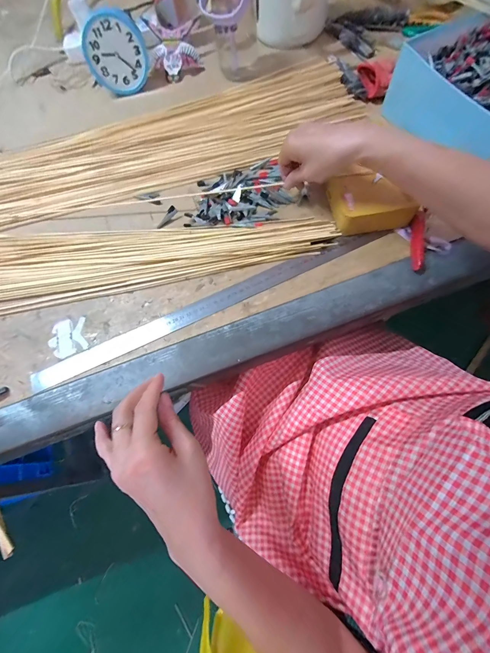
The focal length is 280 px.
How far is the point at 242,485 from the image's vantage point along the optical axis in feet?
1.284

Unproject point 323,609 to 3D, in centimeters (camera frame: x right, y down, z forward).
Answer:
(8.1, 29.0, 28.5)

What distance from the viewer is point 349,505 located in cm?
30.7

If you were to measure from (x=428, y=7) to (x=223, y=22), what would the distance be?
18.74 inches

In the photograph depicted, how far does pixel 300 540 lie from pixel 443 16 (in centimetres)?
103.5

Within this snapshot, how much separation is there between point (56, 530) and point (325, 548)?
1.044 meters

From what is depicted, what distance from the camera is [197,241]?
1.377 feet

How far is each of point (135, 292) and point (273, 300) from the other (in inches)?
7.85

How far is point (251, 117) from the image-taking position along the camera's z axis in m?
0.509

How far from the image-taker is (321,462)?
35.6 cm

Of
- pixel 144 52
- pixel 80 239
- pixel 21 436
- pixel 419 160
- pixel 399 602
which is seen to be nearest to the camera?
pixel 399 602

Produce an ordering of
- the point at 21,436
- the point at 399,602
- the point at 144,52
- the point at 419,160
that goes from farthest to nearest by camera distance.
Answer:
1. the point at 144,52
2. the point at 21,436
3. the point at 419,160
4. the point at 399,602

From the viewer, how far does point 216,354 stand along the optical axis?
0.354 metres

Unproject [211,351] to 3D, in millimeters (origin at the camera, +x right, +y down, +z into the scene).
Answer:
(-43, 32, 356)

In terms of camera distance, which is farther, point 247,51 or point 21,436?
point 247,51

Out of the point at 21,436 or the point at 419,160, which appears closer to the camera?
the point at 419,160

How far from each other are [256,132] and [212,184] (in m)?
0.138

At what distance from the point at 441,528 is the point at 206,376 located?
255 millimetres

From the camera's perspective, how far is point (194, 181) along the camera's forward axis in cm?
47.5

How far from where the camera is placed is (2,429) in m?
0.340

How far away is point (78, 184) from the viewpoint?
475 millimetres

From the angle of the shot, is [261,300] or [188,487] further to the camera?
[261,300]

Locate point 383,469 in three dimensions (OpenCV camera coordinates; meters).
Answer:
(0.148, 0.153, 0.296)
